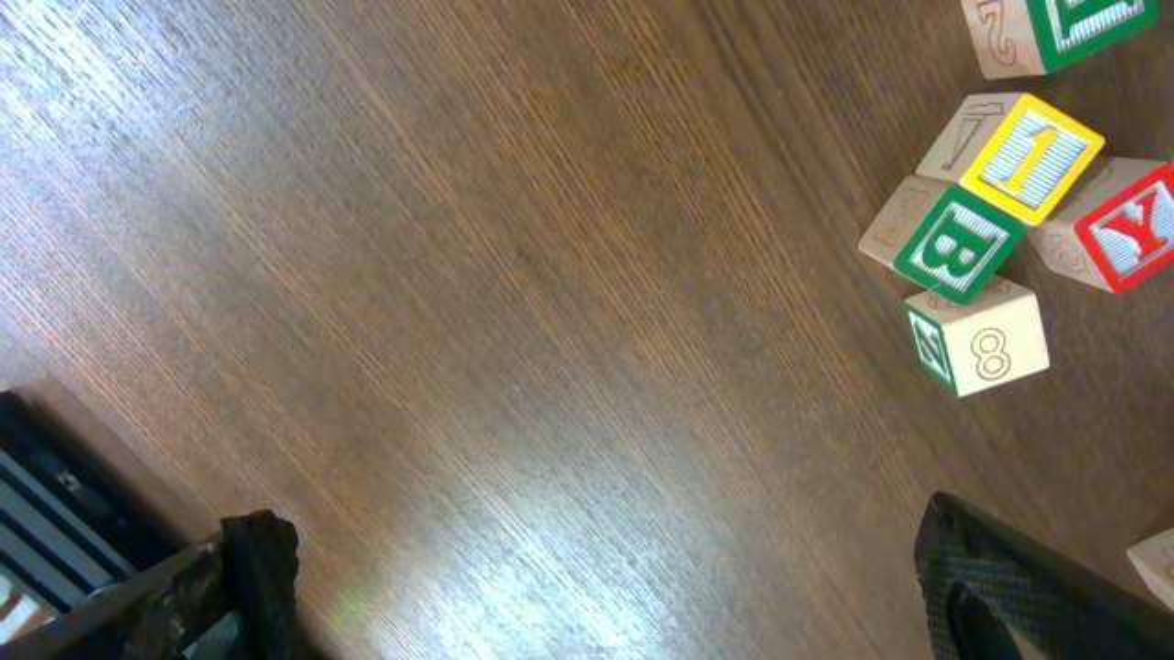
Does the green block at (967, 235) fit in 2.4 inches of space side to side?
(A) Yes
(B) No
A
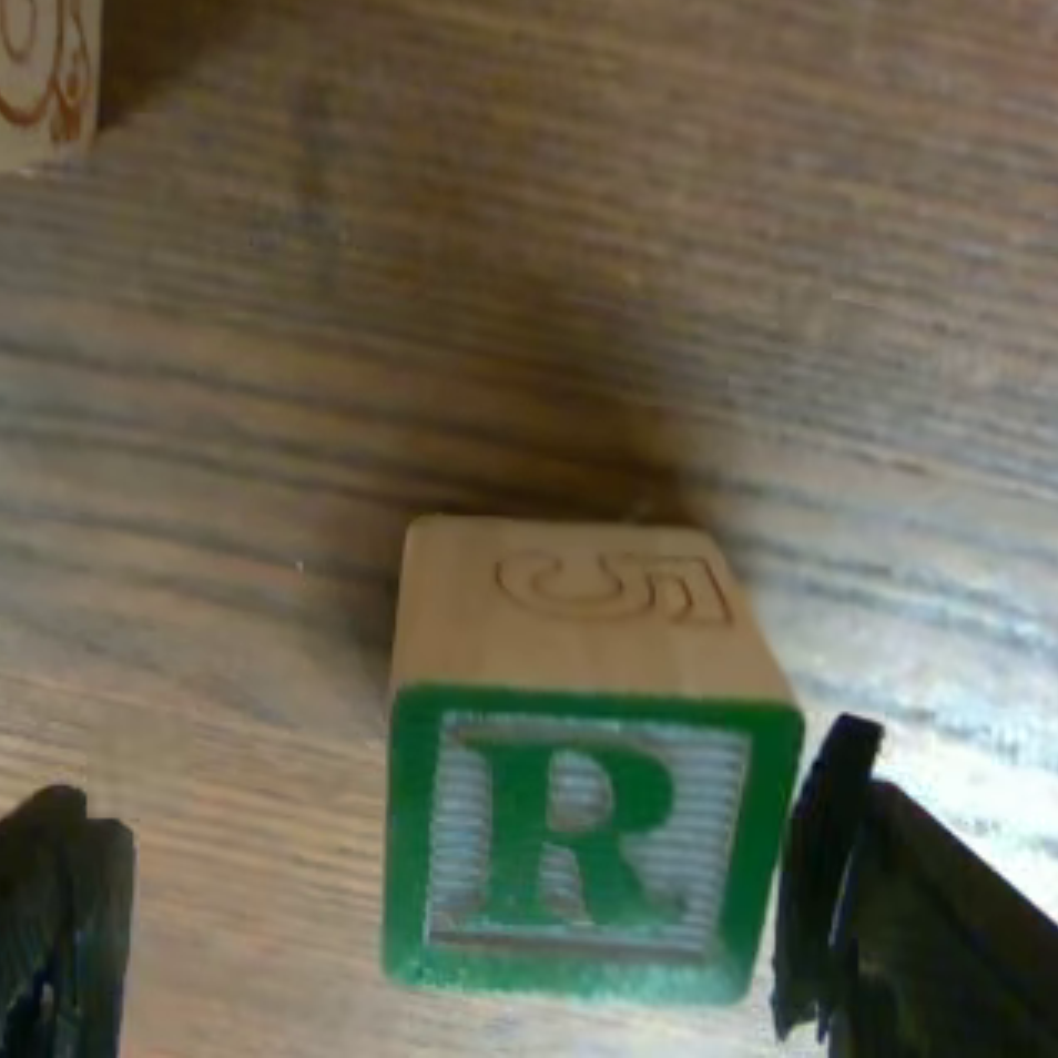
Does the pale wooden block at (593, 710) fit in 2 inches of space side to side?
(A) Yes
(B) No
A
